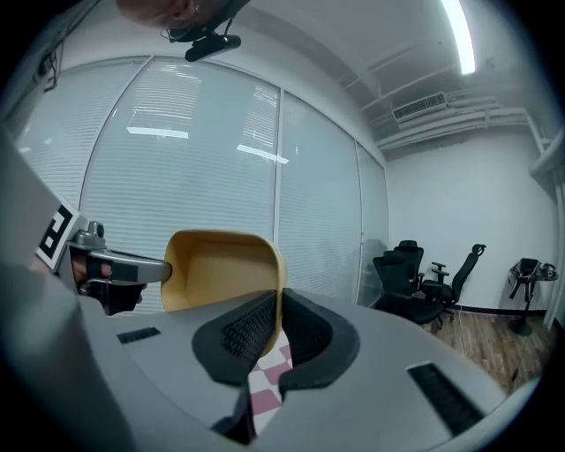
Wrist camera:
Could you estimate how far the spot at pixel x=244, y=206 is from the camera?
704 mm
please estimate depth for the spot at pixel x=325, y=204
1034 mm
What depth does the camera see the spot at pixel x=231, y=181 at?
669 mm
